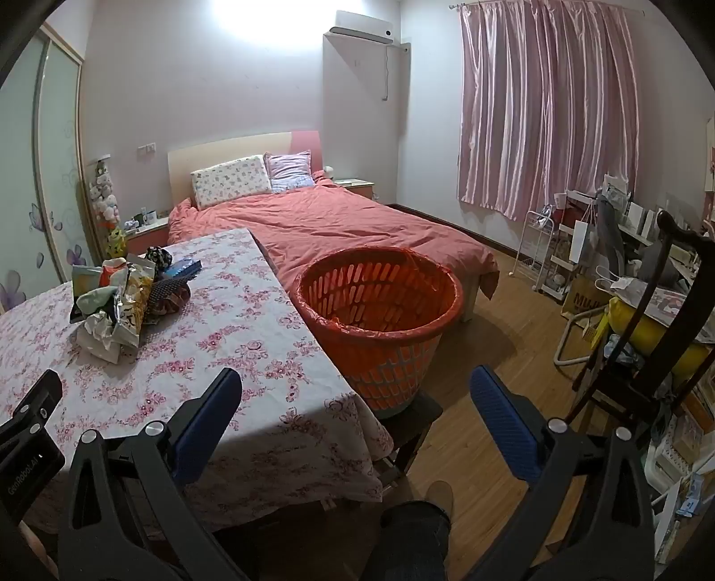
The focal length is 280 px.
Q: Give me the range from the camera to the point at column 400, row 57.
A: 2.447 metres, roughly.
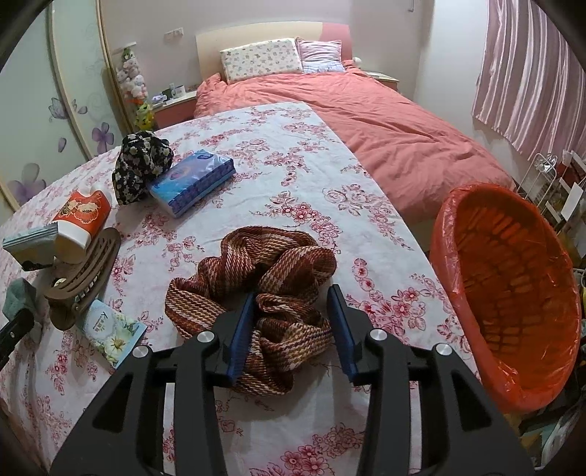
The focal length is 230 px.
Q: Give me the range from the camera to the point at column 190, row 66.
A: 1.462 metres, roughly.
